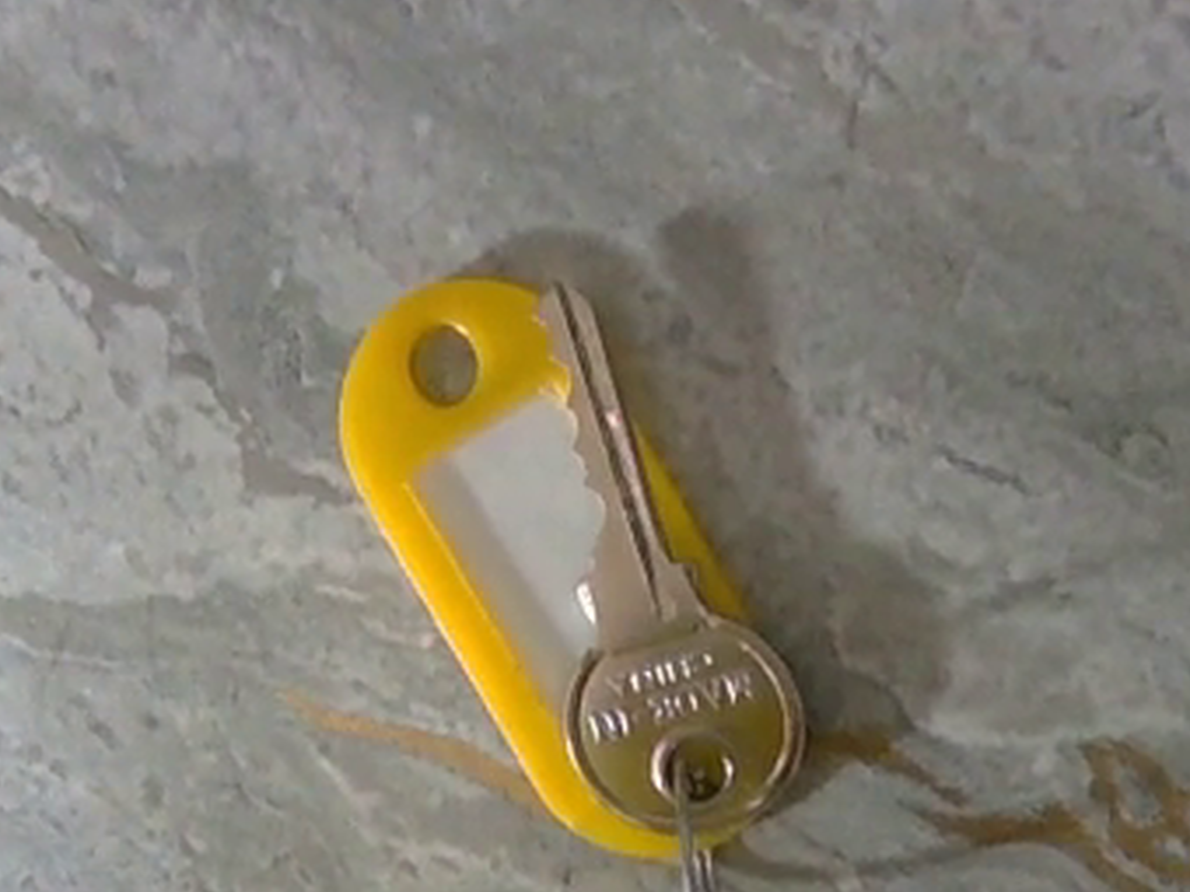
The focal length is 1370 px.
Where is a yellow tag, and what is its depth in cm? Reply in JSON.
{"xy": [463, 459], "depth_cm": 10.8}
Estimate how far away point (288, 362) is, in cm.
11.1
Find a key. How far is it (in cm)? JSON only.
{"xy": [687, 729], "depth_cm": 10.4}
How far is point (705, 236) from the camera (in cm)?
10.1
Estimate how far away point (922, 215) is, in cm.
9.7
